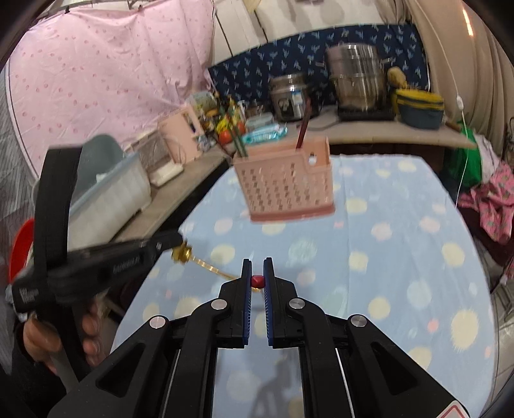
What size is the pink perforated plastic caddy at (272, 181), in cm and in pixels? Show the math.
Physical size ≈ 17.9 cm
Edge pixels: (240, 185), (331, 174)
Apparent size = √((331 - 240)² + (185 - 174)²) = 92 px
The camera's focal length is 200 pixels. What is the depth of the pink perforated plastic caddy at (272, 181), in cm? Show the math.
Depth = focal length · physical size / apparent size = 200 · 17.9 / 92 = 38.9 cm
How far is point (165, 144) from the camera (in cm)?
77.7
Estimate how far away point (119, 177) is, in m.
0.48
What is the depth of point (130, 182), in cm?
51.8
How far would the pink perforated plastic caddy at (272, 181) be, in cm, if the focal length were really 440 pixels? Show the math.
Depth = focal length · physical size / apparent size = 440 · 17.9 / 92 = 85.6 cm
